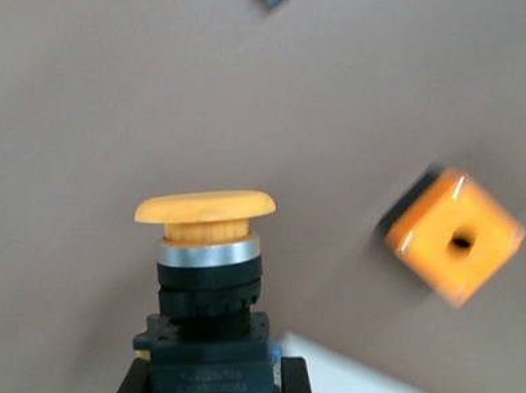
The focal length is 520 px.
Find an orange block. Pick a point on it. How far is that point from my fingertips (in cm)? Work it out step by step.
Where the fingertips would meet: pixel (218, 384), depth ≈ 16.4 cm
Orange block: pixel (453, 234), depth ≈ 42.4 cm
Forward = object depth - fingertip depth = 42.4 - 16.4 = 26.0 cm
Right of the fingertips ≈ 17.5 cm
Down from the fingertips ≈ -2.8 cm
Distance = √(forward² + right² + down²) = √(26.0² + 17.5² + (-2.8)²) = 31.5 cm
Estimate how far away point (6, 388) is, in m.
0.50
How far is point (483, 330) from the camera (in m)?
0.51
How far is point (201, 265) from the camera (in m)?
0.15
